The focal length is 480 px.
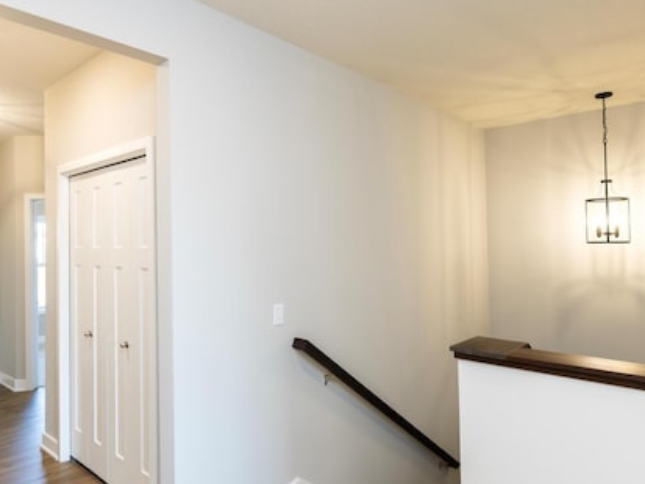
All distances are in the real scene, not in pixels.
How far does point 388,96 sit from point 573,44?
1186mm

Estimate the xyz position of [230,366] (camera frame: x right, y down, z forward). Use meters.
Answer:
(-0.46, 0.62, 2.35)

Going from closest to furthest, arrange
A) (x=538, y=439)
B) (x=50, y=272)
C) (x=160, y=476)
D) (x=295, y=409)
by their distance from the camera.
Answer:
(x=538, y=439) → (x=160, y=476) → (x=295, y=409) → (x=50, y=272)

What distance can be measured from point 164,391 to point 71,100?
2167 millimetres

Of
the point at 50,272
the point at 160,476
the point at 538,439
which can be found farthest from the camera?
the point at 50,272

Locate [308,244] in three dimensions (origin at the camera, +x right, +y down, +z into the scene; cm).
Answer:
(-9, 2, 283)

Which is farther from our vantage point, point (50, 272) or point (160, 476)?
point (50, 272)

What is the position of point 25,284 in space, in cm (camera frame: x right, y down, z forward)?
(-313, 46, 490)

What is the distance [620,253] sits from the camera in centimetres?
416

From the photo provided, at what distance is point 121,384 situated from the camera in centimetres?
272

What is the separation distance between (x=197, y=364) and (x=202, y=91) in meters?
1.30

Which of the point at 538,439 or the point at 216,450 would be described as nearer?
the point at 538,439

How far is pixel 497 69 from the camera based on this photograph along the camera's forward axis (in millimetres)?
3273

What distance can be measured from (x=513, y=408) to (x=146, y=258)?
188cm

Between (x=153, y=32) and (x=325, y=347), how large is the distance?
6.24ft

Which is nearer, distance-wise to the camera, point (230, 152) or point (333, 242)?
point (230, 152)

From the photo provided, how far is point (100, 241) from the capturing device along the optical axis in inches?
115

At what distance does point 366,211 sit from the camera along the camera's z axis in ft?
10.9

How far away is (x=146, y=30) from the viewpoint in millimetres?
2111

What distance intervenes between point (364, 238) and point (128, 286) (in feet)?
5.07

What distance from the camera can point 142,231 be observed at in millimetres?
2545

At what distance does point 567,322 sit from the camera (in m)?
4.35

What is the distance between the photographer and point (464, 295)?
444cm
